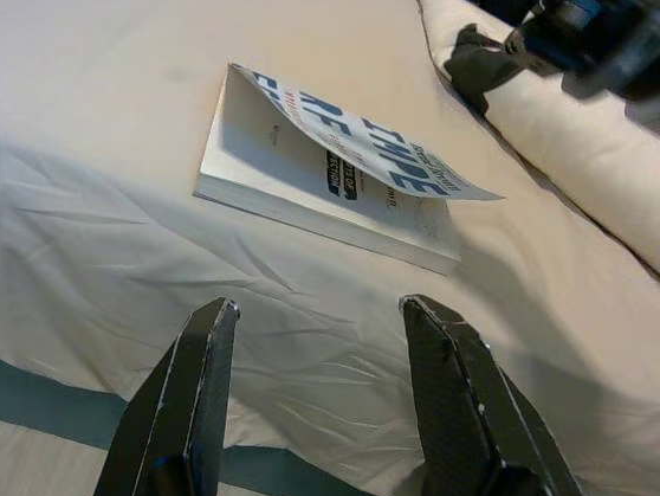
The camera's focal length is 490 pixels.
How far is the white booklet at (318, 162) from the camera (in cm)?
35.7
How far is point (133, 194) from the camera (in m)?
0.286
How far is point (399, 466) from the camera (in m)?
0.402
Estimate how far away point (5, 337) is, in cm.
35.5
